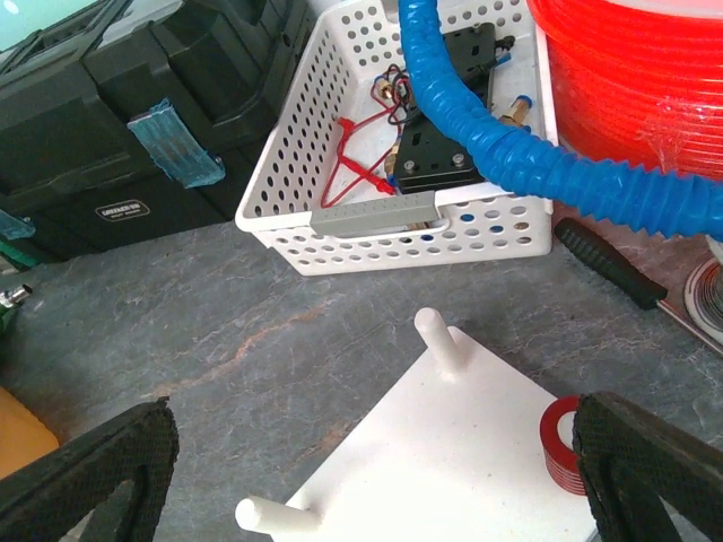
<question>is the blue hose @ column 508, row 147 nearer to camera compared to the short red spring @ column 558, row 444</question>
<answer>nope</answer>
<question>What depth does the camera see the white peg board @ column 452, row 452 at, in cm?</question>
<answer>22.9</answer>
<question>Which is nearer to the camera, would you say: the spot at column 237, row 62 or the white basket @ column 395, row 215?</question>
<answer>white basket @ column 395, row 215</answer>
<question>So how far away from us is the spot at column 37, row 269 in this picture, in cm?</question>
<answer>55.7</answer>
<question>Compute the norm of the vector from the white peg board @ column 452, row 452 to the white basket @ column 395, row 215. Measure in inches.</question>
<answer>5.2</answer>
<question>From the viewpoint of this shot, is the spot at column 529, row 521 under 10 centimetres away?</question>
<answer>nope</answer>
